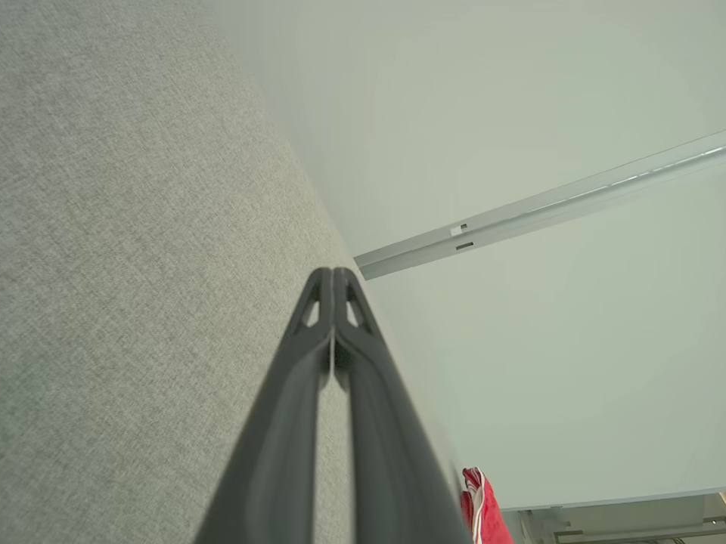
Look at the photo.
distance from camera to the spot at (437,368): 98 cm
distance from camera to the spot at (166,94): 22 cm
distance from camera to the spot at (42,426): 12 cm
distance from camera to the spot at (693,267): 78 cm
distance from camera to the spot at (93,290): 14 cm
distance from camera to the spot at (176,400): 17 cm
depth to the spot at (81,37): 17 cm
